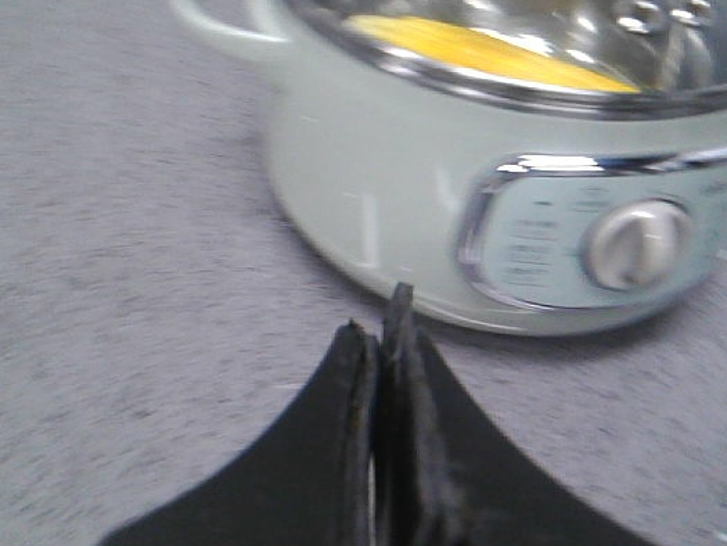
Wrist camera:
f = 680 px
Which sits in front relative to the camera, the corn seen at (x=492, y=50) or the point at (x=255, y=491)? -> The point at (x=255, y=491) is nearer the lens.
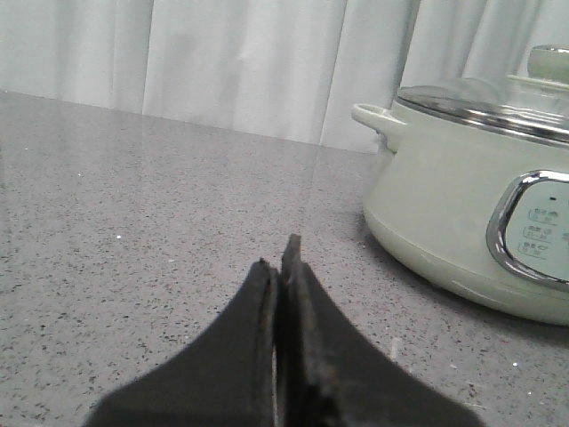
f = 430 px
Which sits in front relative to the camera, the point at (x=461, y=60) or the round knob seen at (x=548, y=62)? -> The round knob seen at (x=548, y=62) is nearer the lens.
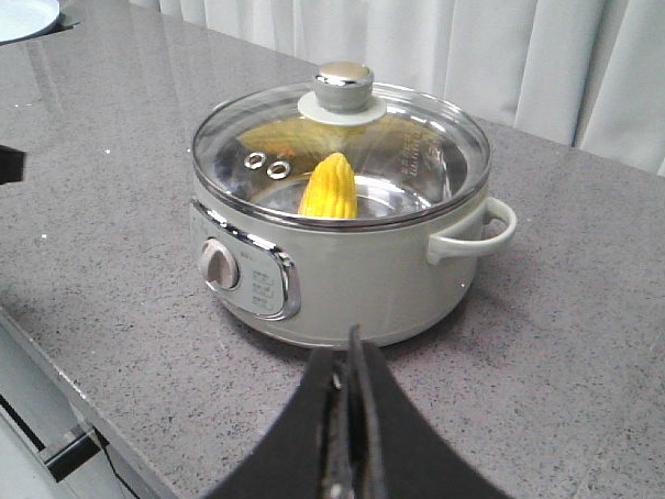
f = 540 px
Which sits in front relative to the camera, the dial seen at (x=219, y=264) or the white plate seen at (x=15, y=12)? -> The dial is nearer the lens.
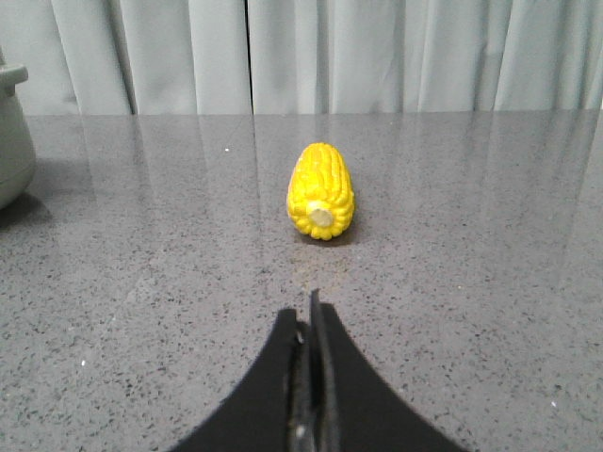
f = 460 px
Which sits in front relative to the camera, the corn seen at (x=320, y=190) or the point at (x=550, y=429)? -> The point at (x=550, y=429) is nearer the lens.
